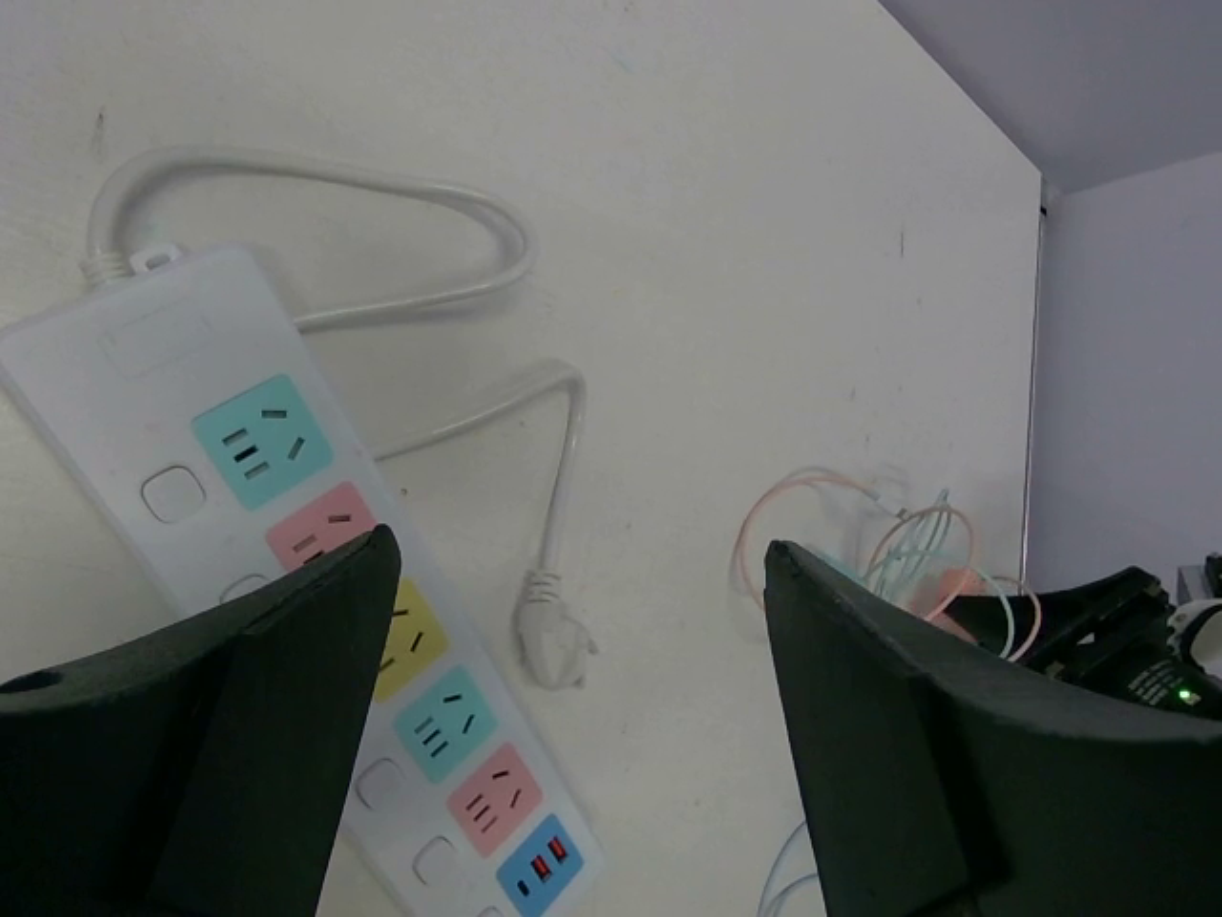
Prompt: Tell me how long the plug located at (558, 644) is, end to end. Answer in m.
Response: Approx. 0.049 meters.

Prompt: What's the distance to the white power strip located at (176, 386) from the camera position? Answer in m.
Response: Approx. 0.225 meters.

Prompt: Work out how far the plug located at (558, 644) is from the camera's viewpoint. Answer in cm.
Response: Approx. 32.9 centimeters.

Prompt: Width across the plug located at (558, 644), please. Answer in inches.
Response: Approx. 1.0 inches.

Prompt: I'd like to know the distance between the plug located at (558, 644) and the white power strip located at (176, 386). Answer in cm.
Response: Approx. 18.2 centimeters.

